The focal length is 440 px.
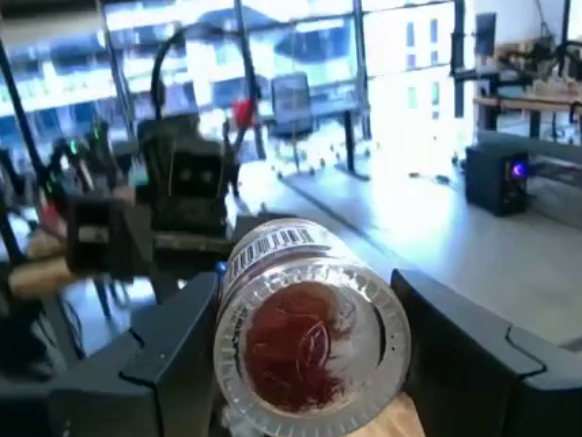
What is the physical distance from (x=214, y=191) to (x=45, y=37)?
15.084 feet

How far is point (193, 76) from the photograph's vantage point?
15.013 ft

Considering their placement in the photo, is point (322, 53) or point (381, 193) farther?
point (322, 53)

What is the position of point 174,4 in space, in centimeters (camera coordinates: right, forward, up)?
(-118.0, 442.4, 216.3)

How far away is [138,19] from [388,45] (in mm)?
2699

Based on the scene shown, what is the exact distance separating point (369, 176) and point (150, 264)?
15.532 feet

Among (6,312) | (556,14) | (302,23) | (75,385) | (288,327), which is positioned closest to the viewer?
(75,385)

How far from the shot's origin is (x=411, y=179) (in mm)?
4681

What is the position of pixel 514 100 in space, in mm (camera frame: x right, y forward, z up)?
(1668, 3364, 884)

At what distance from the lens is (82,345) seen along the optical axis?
1785 millimetres

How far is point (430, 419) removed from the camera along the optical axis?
8.5 centimetres

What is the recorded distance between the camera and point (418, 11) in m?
4.931

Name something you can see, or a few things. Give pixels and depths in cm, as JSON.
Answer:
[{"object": "office chair", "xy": [288, 101], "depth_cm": 485.0}]

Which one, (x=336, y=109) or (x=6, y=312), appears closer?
(x=6, y=312)

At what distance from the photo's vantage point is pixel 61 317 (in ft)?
5.399

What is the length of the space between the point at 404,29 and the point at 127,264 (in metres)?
5.311

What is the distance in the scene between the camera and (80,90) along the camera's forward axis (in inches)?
165.82

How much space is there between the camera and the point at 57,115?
4.166 m
